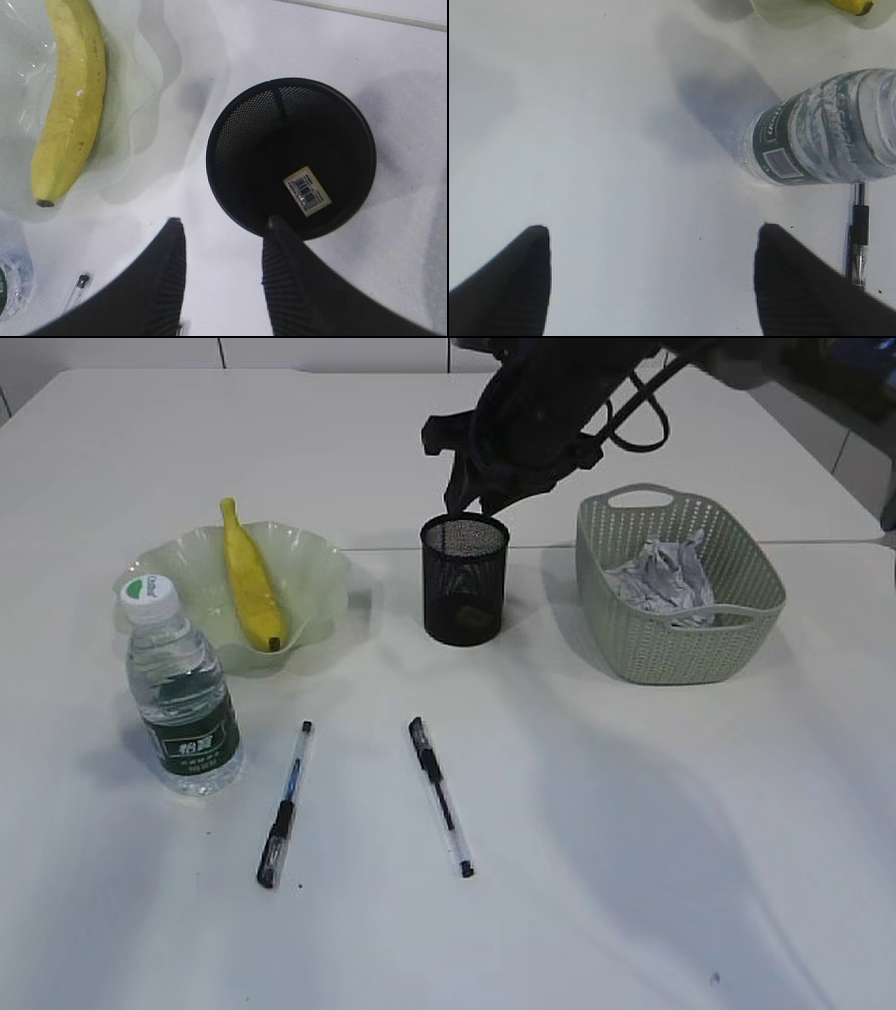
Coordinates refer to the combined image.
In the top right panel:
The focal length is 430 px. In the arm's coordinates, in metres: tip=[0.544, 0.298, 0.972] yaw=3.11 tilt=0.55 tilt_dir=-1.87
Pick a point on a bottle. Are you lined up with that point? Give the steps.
Bottle: pixel (839, 140)
Going straight down, the gripper lands at: (605, 230)
Offset right in the picture ≈ 0.106 m
Offset up in the picture ≈ 0.049 m
Picture right, in the arm's axes = (cos(yaw), sin(yaw)) = (cos(3.11), sin(3.11)) = (-1.000, 0.032)
Picture up, in the arm's axes = (-sin(yaw), cos(yaw)) = (-0.032, -1.000)
Move = offset right · picture right + offset up · picture up = 0.106 · (-1.000, 0.032) + 0.049 · (-0.032, -1.000) = (-0.108, -0.046) m
Goal = tip + move = (0.544, 0.298) + (-0.108, -0.046) = (0.436, 0.252) m
Length of the move = √((-0.108)² + (-0.046)²) = 0.117 m
Lined up (within 0.02 m)? 0.117 ≥ 0.02, so no
